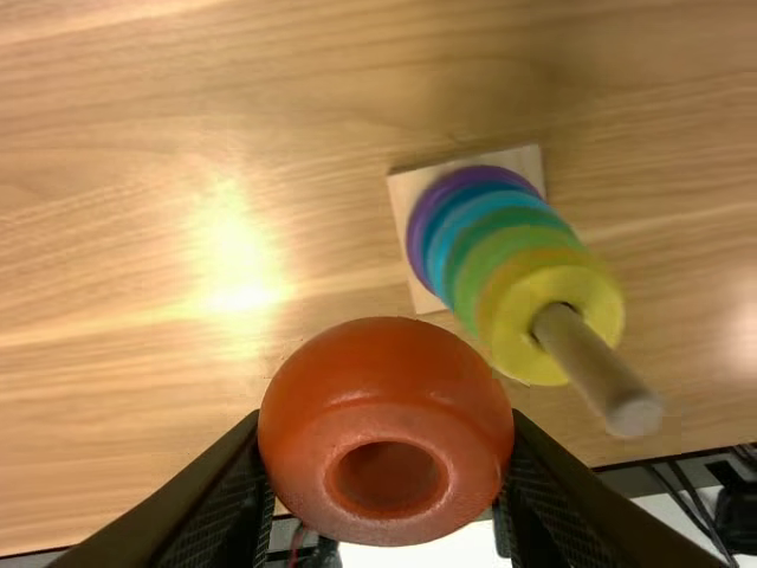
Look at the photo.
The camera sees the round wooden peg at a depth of twelve centimetres.
